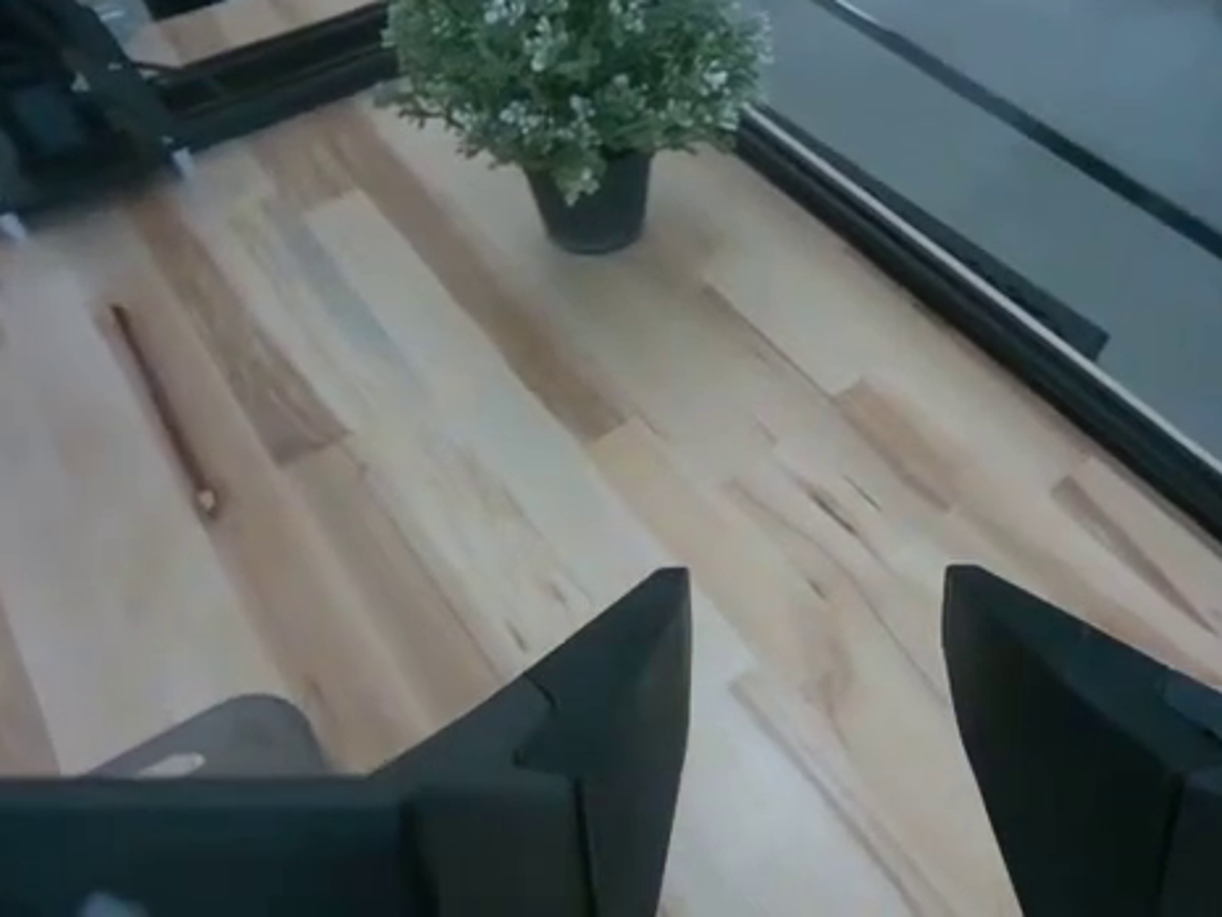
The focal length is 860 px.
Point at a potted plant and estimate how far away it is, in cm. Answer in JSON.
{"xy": [574, 69], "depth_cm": 39.3}
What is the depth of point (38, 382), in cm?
47.0
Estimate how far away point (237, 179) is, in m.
0.573
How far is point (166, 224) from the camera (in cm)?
54.5
